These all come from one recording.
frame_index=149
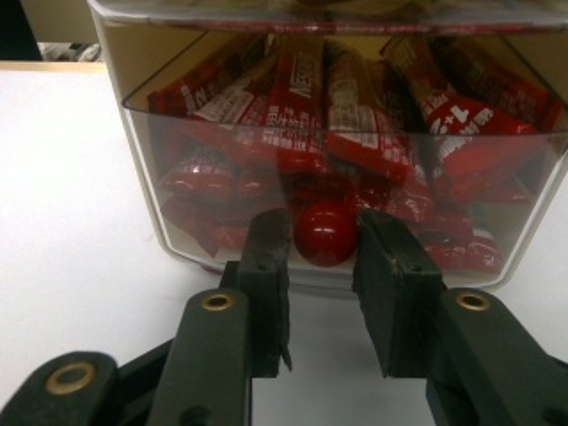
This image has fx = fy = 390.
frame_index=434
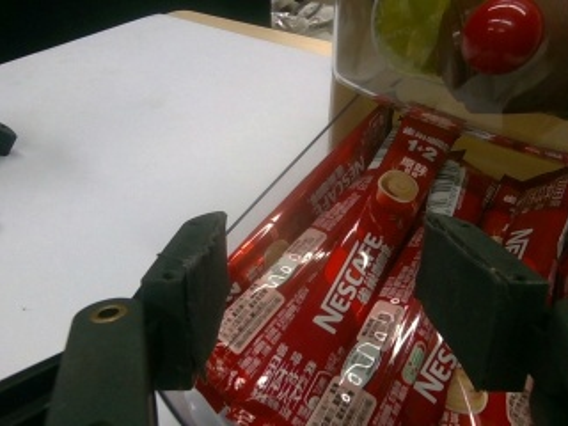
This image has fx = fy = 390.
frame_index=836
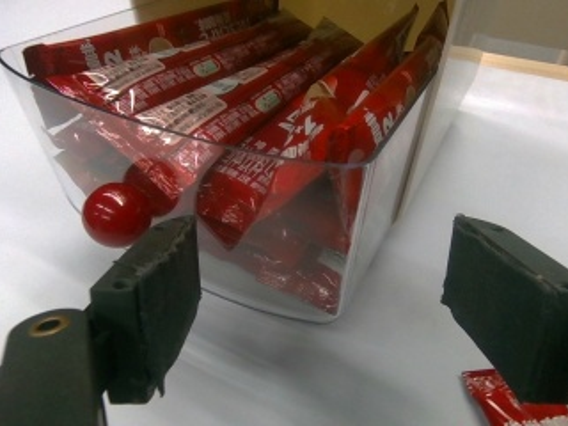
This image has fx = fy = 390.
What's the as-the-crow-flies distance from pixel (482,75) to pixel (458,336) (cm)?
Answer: Straight-line distance, pixel (482,75) to pixel (458,336): 24.3 centimeters.
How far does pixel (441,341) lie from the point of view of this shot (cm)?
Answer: Pixel (441,341) has a depth from the camera of 14.0 centimeters.
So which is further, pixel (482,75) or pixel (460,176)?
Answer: For pixel (482,75) versus pixel (460,176), the deeper object is pixel (482,75).
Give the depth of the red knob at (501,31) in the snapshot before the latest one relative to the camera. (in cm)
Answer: As far as I can tell, the red knob at (501,31) in the snapshot before the latest one is 8.8 centimeters from the camera.
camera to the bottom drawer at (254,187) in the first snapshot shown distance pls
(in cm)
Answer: The bottom drawer at (254,187) in the first snapshot shown is at a depth of 10.3 centimeters.
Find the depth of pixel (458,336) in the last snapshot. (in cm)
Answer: The distance from the camera to pixel (458,336) in the last snapshot is 14.1 centimeters.
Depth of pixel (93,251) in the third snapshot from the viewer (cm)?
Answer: The range from the camera to pixel (93,251) in the third snapshot is 17.1 centimeters.
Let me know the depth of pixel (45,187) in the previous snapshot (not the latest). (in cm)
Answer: Along the camera's viewing axis, pixel (45,187) in the previous snapshot (not the latest) is 27.6 centimeters out.
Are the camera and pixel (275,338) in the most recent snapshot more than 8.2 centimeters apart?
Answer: yes
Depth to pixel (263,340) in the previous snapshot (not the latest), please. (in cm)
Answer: Pixel (263,340) in the previous snapshot (not the latest) appears at a camera distance of 13.0 centimeters.
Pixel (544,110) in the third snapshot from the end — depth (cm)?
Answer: In camera coordinates, pixel (544,110) in the third snapshot from the end has a depth of 9.9 centimeters.
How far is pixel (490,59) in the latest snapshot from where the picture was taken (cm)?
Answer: Pixel (490,59) in the latest snapshot appears at a camera distance of 32.8 centimeters.
